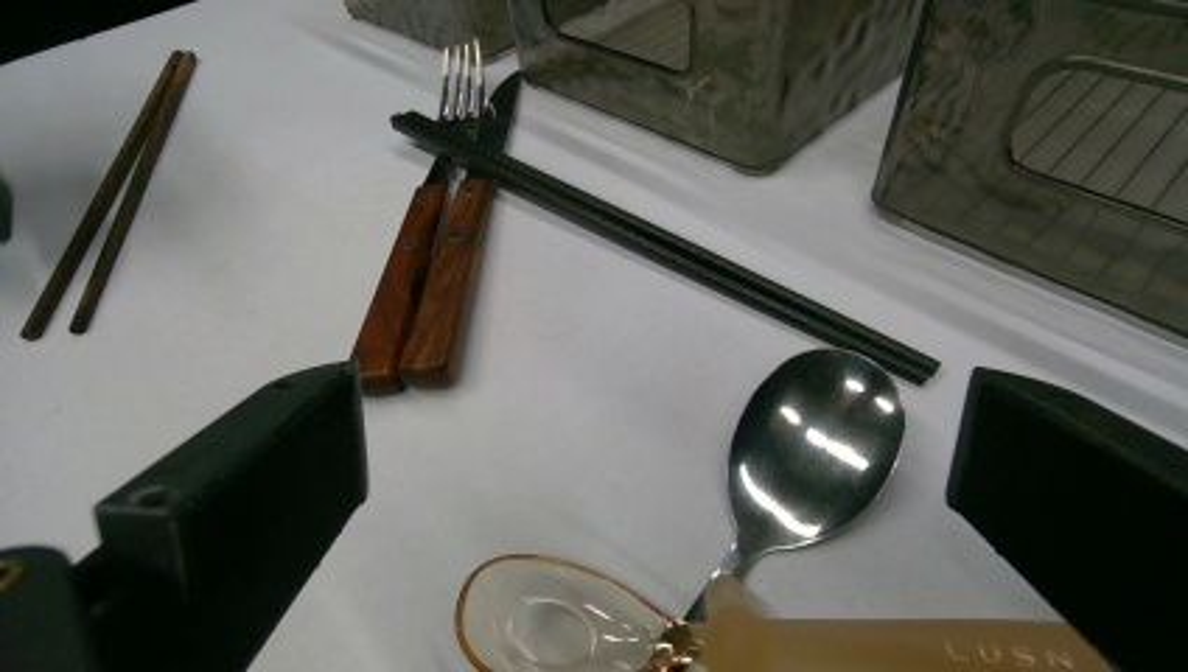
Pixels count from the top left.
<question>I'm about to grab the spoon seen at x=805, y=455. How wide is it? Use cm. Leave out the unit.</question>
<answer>3.5</answer>
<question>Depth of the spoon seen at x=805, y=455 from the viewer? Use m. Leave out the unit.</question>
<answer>0.142</answer>
